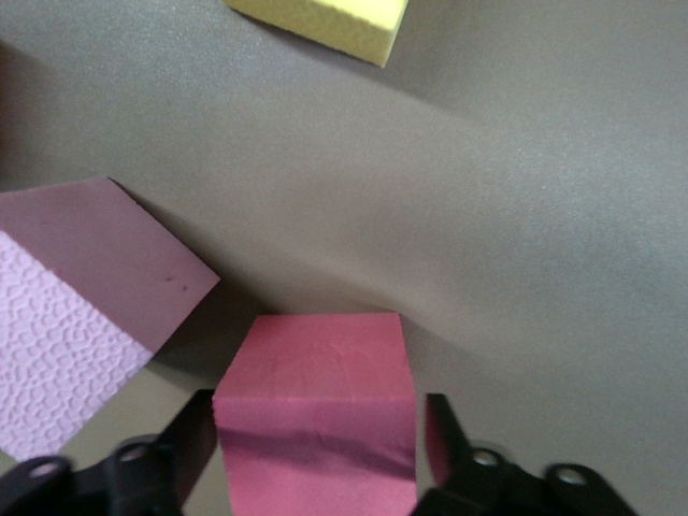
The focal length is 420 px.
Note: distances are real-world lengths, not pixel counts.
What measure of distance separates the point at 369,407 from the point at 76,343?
83mm

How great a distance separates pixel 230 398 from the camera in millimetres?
120

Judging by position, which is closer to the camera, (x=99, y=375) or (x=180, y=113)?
(x=99, y=375)

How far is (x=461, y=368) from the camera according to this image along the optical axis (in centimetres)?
18.0

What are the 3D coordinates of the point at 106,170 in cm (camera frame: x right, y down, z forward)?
(-9.4, -3.6, 16.2)

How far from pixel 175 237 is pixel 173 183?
0.022 m

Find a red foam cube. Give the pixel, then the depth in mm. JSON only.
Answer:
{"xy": [315, 398], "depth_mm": 118}

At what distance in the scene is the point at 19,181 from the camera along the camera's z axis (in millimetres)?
165

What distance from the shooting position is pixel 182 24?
0.478 ft

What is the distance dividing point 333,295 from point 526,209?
0.271ft

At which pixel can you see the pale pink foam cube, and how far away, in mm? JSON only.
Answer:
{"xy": [76, 321], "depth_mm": 112}

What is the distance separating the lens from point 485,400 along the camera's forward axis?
0.184 meters

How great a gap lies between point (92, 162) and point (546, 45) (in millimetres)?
173

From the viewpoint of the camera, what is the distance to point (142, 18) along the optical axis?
0.478 ft

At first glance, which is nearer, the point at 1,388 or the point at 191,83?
the point at 1,388

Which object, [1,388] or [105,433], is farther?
[105,433]

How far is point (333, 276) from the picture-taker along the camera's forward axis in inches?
6.72

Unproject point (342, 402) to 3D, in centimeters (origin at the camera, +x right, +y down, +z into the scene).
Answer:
(-0.1, 3.9, 11.7)

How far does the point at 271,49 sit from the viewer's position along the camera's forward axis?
0.482 feet
